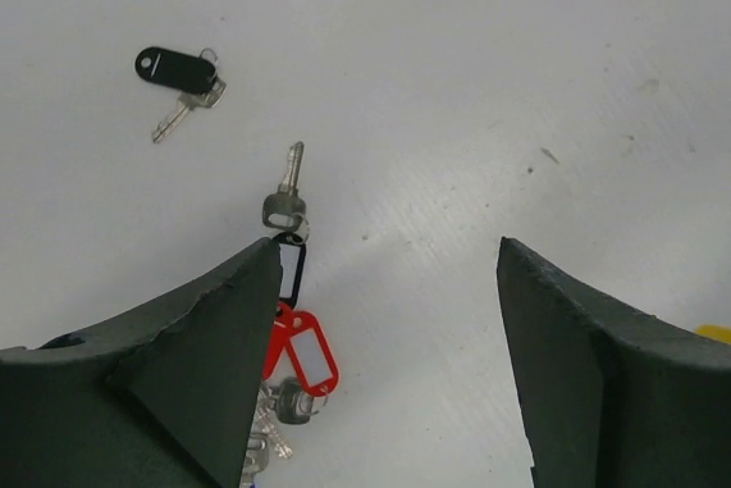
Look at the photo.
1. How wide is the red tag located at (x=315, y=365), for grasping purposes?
22 millimeters
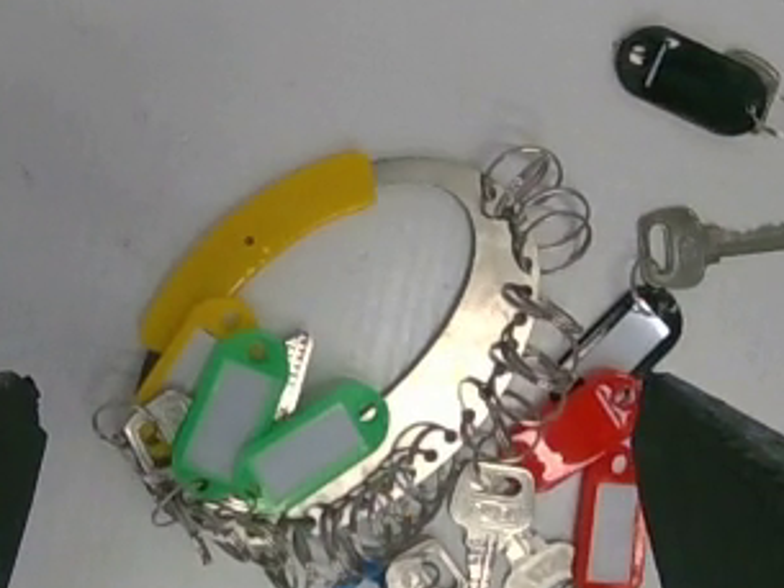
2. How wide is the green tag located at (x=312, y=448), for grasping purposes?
21 millimeters
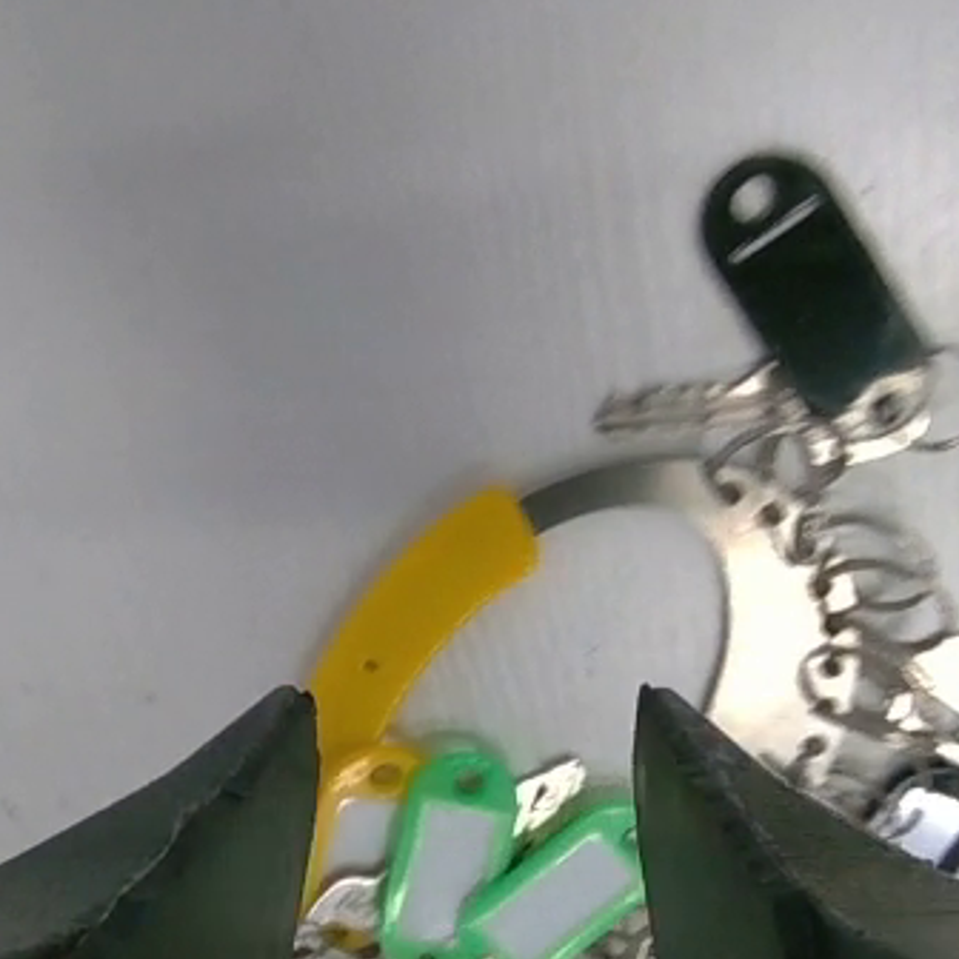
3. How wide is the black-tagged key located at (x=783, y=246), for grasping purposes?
20 millimeters
